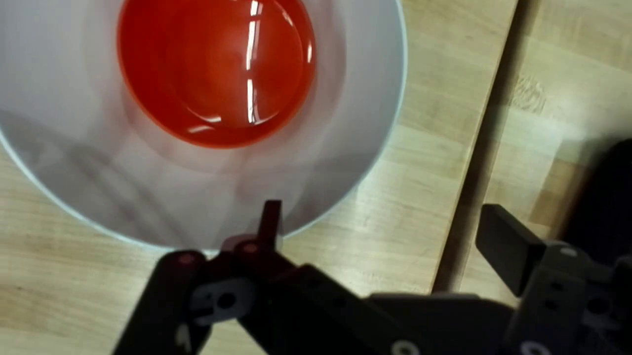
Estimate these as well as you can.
Is the point at x=497, y=288 located more distant from the camera compared to the point at x=218, y=161?
yes
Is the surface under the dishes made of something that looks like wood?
Yes, it looks like light wood.
As seen in the photo, which lies farther from the camera: the point at x=433, y=148 or the red measuring cup at x=217, y=74?
the point at x=433, y=148
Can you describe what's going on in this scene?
A shiny red-orange bowl or cup sits inside a wide white dish on a light wooden surface. Black robot gripper parts reach in from the bottom, close to the rim of the dish. A dark gap runs through the wood on the right, with a black shape at the far edge.
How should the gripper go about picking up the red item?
Pinch its rim gently from above and lift it straight up, so the white dish underneath isn't knocked.
